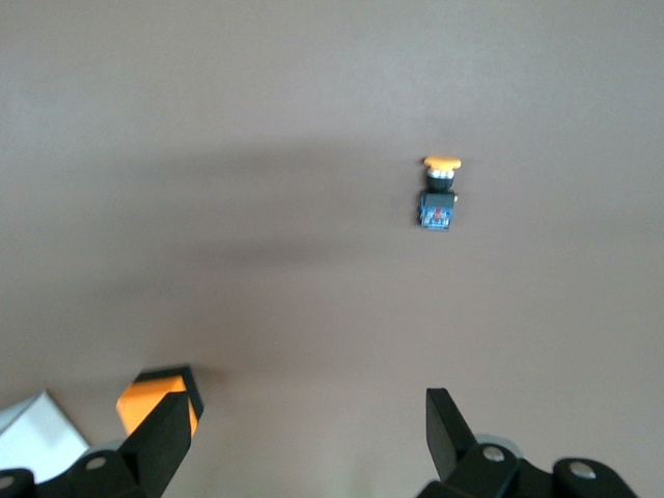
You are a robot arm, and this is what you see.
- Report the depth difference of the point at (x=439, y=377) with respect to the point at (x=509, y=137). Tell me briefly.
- It's 98 millimetres deeper.
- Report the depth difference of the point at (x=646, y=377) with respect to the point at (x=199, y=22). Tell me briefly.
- It's 127 millimetres deeper.
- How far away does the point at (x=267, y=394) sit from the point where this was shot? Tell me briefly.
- The camera is 554 millimetres from the point at (x=267, y=394).
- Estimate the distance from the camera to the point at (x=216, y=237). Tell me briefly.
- Approximately 484 millimetres.
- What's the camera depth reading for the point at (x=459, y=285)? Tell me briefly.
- Somewhere near 501 millimetres.
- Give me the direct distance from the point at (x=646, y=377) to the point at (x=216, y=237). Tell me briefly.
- It's about 599 millimetres.
